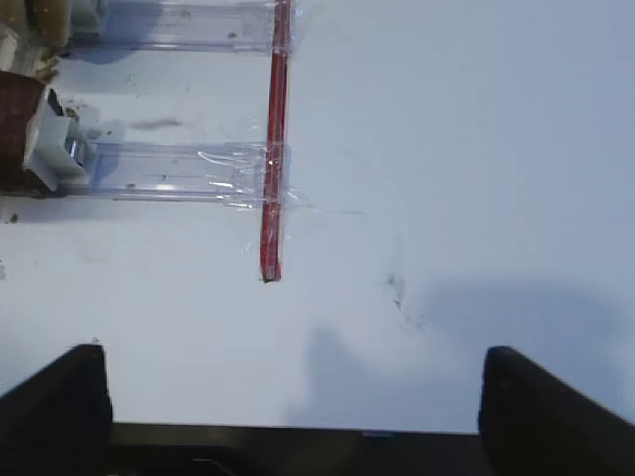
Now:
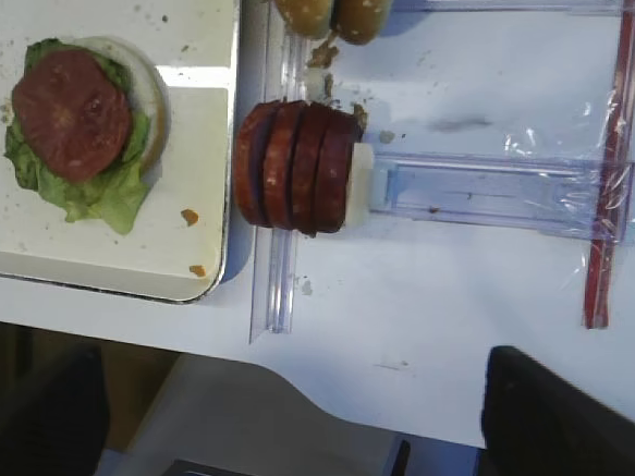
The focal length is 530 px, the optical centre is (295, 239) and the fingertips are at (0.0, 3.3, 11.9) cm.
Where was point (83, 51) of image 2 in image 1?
out of view
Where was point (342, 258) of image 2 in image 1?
[42, 240]
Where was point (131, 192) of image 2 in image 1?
out of view
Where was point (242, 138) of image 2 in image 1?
out of view
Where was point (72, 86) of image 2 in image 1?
out of view
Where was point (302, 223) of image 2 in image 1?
out of view
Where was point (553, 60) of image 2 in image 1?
[226, 83]
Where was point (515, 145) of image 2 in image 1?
[200, 139]
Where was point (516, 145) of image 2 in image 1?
[201, 139]
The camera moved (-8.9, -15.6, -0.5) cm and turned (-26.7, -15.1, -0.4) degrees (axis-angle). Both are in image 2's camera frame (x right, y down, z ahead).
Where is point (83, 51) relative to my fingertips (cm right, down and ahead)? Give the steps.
Match in image 1: out of view, so can't triangulate
Depth by eye ≈ 30.7 cm
Right of the camera = (x − centre x) × depth / focal length = (83 − 295) × 30.7 / 530 = -12.3 cm
Down from the camera = (y − centre y) × depth / focal length = (51 − 239) × 30.7 / 530 = -10.9 cm
Offset = (right, down, depth) − fingertips = (-12.3, -10.9, 30.7) − (0.0, 3.3, 11.9) = (-12.3, -14.2, 18.8) cm
Would closing now pinch that exact spot? no
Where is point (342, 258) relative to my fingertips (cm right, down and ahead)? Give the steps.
Match in image 1: (42, 240)
Lens distortion: small
Without the rotation = (42, 240) rotated by (26.7, 15.1, 0.4) degrees = (182, -17)
Shift in y = -17 − 258 = -275 px
Pixels from centre = -17 − 239 = -256 px
Depth = (focal length × move down − pixels from centre × move ahead) / shift = (530 × (-15.6) − (-256) × (-0.5)) / (-275) = (-8268 − 128) / (-275) = -8396 / (-275) = 30.5 cm
Right of the camera = (x − centre x) × depth / focal length = (342 − 295) × 30.5 / 530 = 2.7 cm
Down from the camera = (y − centre y) × depth / focal length = (258 − 239) × 30.5 / 530 = 1.1 cm
Offset = (right, down, depth) − fingertips = (2.7, 1.1, 30.5) − (0.0, 3.3, 11.9) = (2.7, -2.2, 18.6) cm
Would closing now pinch that exact spot? no
